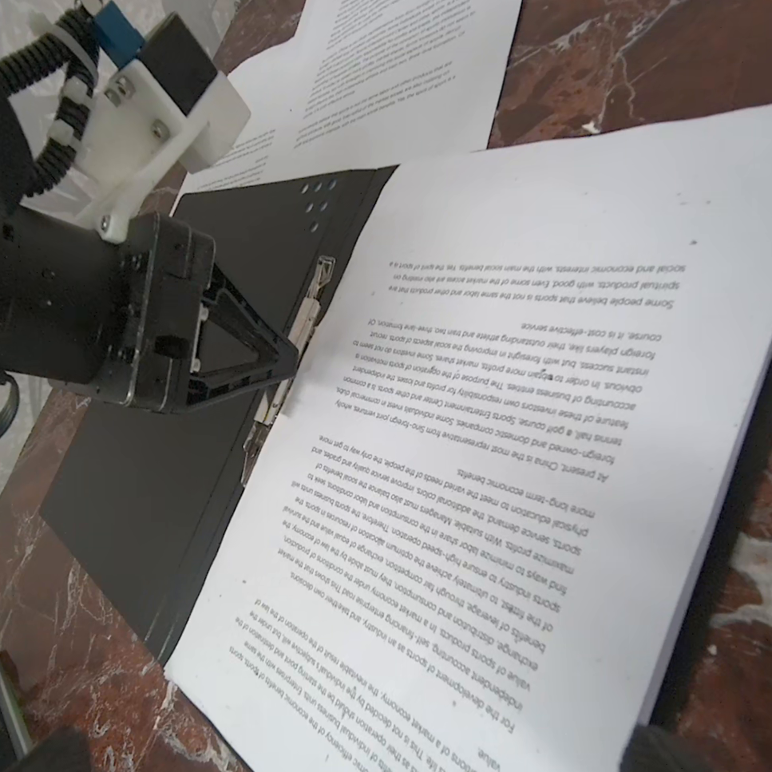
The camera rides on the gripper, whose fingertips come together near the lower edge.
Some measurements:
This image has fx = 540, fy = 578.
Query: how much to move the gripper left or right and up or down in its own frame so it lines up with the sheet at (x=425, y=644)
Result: Move 0.031 meters right and 0.071 meters down.
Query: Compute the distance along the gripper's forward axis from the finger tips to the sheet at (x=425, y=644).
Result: Approximately 0.092 meters.
